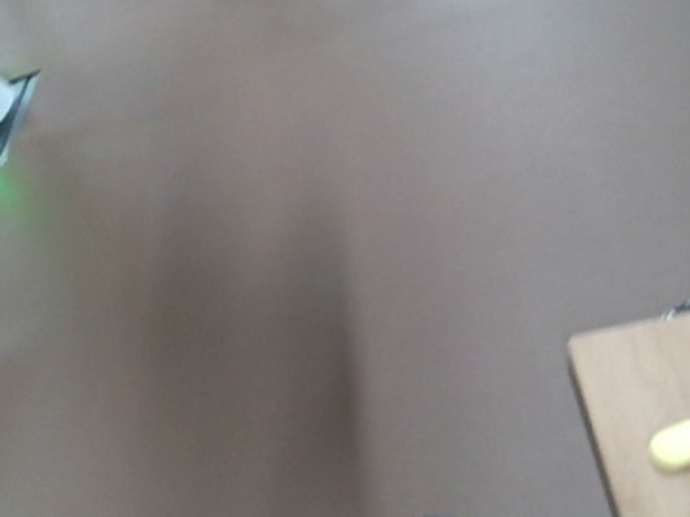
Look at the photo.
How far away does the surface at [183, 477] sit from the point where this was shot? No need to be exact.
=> 54 cm
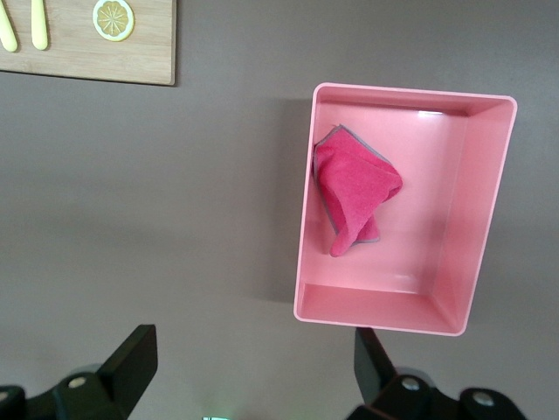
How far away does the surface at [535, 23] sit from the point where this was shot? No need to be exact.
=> 46 cm
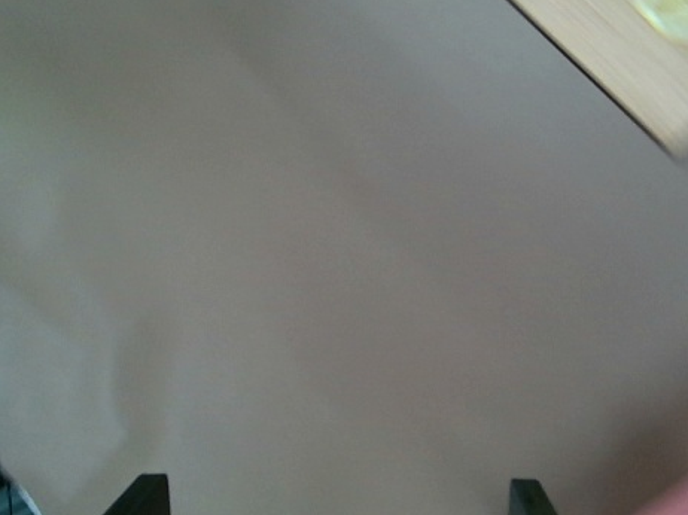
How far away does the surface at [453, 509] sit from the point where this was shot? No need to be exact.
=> 56 cm
